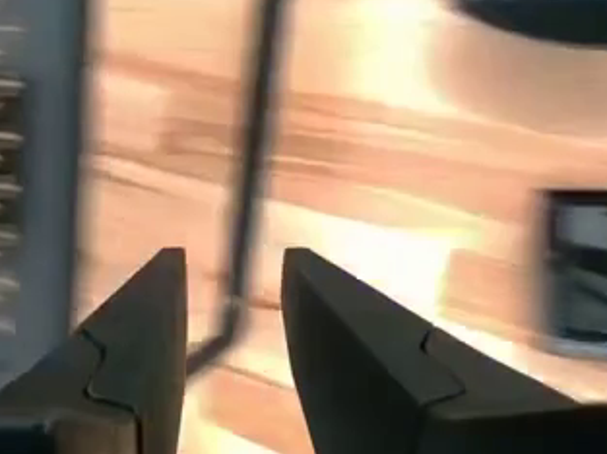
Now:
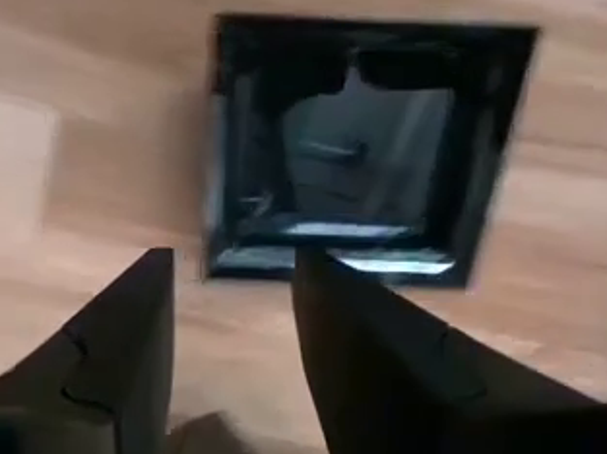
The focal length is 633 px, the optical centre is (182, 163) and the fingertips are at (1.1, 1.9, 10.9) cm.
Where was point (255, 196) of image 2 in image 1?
[583, 305]
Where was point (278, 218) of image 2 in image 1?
[601, 321]
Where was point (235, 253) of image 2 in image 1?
[569, 341]
